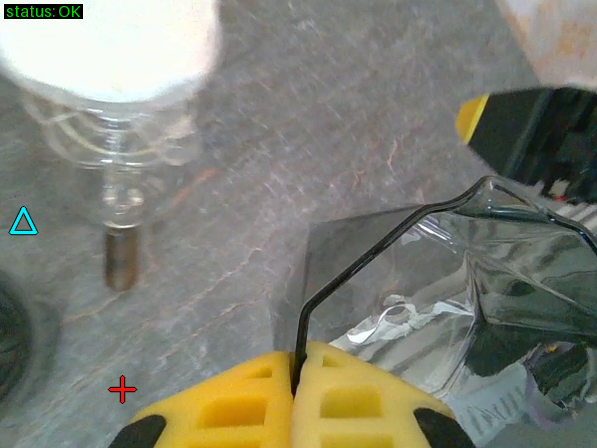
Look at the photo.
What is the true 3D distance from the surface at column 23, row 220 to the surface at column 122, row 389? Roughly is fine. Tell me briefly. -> It's about 153 mm.
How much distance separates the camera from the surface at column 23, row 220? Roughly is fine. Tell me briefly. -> I'd say 305 mm.
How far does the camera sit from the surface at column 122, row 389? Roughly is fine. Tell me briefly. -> I'd estimate 299 mm.
